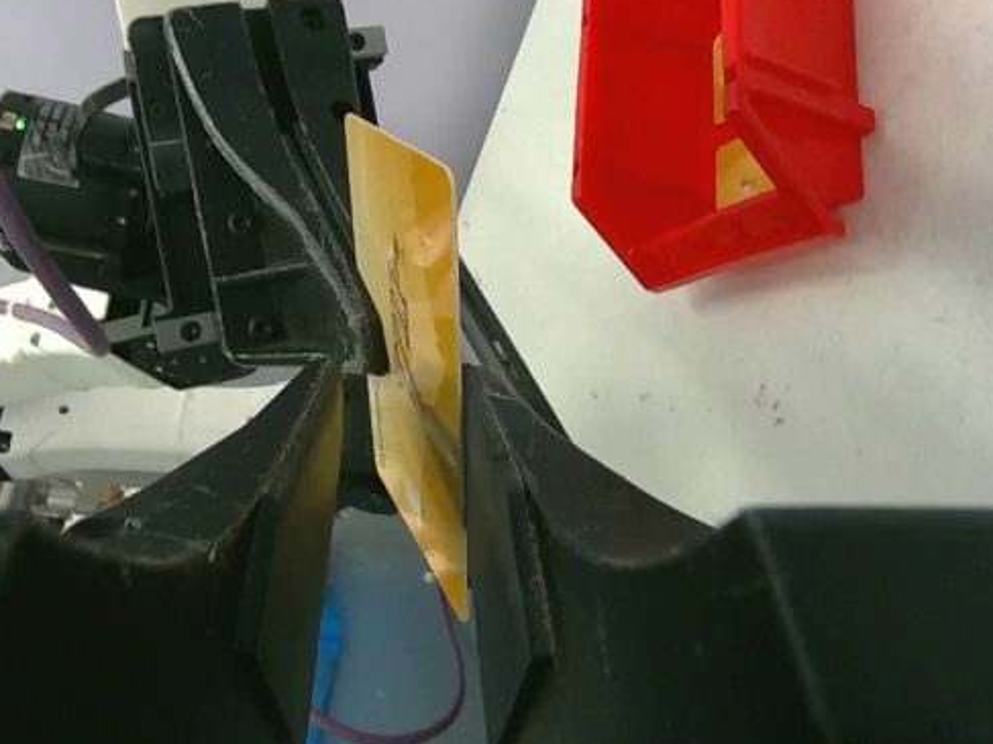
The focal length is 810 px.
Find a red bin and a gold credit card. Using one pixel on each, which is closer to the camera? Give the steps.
Red bin: pixel (696, 92), depth ~ 44.2 cm
Gold credit card: pixel (402, 190), depth ~ 13.4 cm
Comparison: 13.4 < 44.2
Closer: gold credit card
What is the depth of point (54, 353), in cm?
39.1
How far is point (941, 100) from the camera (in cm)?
31.2
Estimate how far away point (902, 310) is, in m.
0.31
